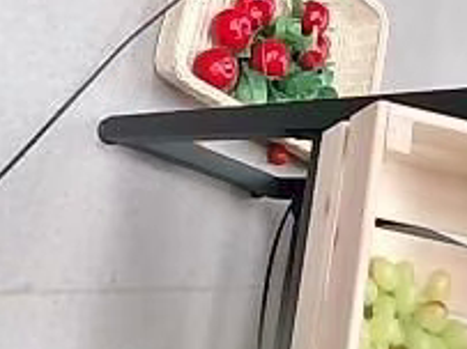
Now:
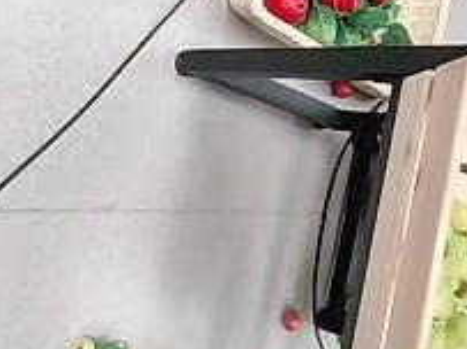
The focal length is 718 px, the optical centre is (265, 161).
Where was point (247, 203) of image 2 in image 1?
[180, 279]
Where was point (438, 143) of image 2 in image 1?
[353, 197]
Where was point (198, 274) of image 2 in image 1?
out of view
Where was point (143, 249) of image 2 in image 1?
[63, 332]
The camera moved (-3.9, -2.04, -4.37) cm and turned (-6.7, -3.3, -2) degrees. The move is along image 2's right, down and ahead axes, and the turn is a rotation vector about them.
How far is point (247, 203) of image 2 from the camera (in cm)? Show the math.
Match in image 1: (180, 279)
Lens distortion: small
With the camera's turn undone = (180, 279) rotated by (6.7, 3.3, 2) degrees = (220, 191)
Parallax in x = 220 − 247 = -27 px
Pixels from centre = 220 − 265 = -45 px
Depth = (focal length × move right − pixels from centre × move ahead) ÷ parallax = (718 × (-3.9) − (-45) × (-4.37)) ÷ (-27) = (-2800.2 − 196.65) ÷ (-27) = -2996.85 ÷ (-27) = 111.0 cm
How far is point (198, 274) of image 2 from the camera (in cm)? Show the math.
Match in image 1: out of view, so can't triangulate
Depth ≈ 104.7 cm
